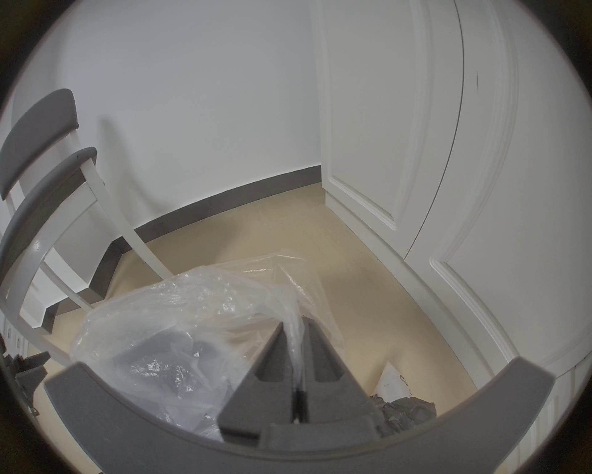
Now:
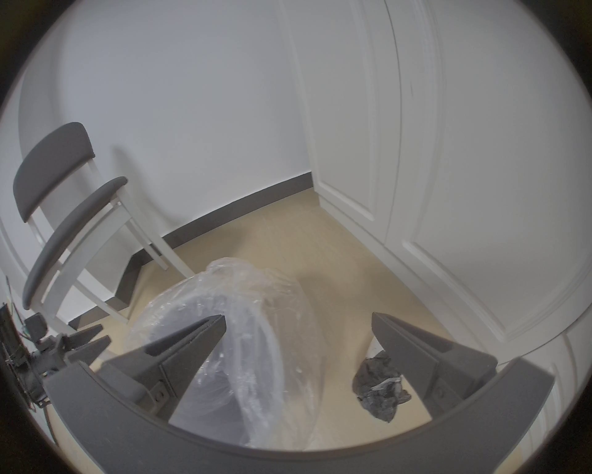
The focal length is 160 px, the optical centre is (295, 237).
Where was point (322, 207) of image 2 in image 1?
[327, 207]
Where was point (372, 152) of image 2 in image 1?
[410, 147]
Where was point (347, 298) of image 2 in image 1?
[354, 319]
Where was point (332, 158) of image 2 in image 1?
[351, 150]
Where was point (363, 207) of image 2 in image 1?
[384, 213]
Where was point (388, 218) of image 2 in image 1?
[417, 230]
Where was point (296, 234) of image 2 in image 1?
[297, 234]
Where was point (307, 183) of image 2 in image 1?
[314, 178]
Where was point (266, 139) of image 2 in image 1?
[273, 122]
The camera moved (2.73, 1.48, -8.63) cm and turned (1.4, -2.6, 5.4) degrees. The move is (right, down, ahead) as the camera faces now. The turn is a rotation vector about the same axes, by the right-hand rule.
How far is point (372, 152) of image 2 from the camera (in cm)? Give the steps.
In image 1: (410, 147)
Lens distortion: too large to triangulate
Depth ≈ 29.3 cm
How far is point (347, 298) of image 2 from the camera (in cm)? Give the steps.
In image 1: (354, 319)
Lens distortion: too large to triangulate
Depth ≈ 40.1 cm
